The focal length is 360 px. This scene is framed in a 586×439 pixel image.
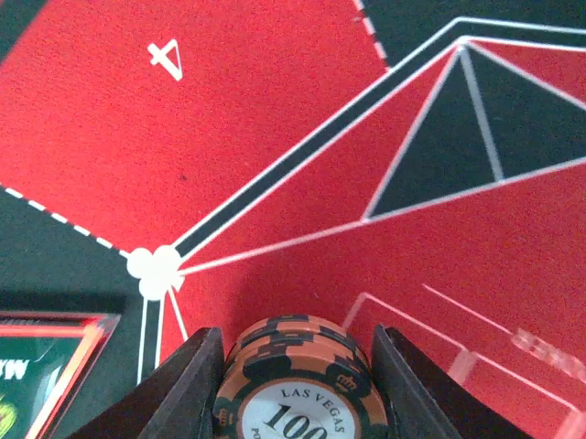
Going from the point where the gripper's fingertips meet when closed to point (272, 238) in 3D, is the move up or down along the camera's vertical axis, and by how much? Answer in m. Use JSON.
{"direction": "up", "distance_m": 0.029}

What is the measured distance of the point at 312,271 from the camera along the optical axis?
0.341 ft

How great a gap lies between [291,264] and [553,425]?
0.091 metres

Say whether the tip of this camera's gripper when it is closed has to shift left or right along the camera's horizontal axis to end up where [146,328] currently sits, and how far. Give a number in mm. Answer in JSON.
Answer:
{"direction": "left", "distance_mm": 45}

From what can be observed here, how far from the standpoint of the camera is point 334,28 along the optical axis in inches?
3.98

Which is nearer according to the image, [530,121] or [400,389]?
[400,389]

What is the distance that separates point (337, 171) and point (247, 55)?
0.042 meters

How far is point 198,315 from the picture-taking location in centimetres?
10.5

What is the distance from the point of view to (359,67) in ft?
0.333

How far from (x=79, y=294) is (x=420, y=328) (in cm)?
10.2

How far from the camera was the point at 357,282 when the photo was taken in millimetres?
104

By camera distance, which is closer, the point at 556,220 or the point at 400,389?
the point at 400,389

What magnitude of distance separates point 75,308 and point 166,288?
2.8 cm

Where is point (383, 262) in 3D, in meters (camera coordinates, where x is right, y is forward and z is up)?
(0.027, 0.104, -0.013)

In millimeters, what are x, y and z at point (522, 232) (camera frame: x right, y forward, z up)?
(67, 102, -4)

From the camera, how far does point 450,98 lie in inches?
3.99

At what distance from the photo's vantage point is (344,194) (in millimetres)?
103

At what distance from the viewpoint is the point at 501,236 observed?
0.102 meters

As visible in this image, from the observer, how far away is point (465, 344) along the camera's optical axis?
10.4 centimetres

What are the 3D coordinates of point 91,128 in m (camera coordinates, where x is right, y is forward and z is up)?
(-0.059, 0.104, 0.027)

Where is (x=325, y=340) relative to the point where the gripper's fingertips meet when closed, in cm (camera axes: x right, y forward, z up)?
(0.6, -1.4, 0.7)

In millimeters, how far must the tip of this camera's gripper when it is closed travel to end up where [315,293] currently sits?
17

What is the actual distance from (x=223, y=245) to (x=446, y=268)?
0.213 feet

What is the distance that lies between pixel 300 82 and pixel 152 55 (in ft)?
0.143
